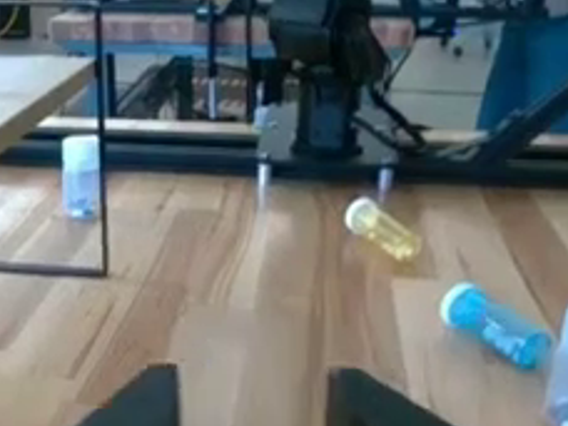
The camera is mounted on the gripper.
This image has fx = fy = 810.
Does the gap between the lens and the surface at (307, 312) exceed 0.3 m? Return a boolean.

true

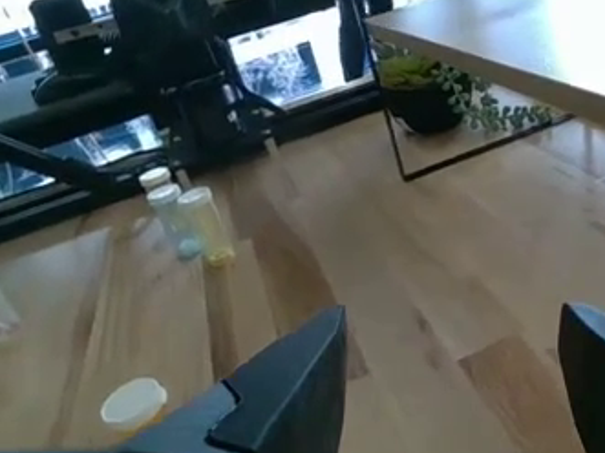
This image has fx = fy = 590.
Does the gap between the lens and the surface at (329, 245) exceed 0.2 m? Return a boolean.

true

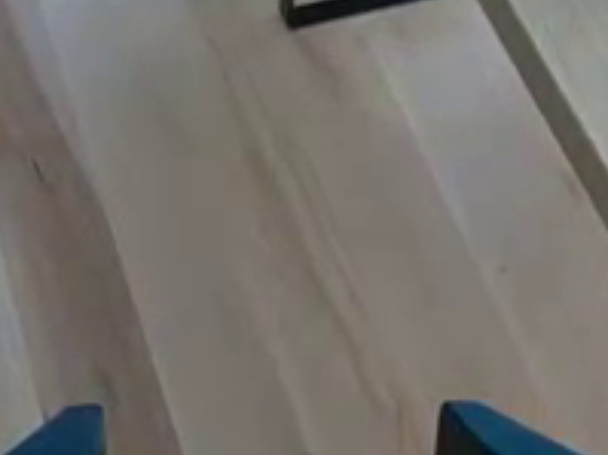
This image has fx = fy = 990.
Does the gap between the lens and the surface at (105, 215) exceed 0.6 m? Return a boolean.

false

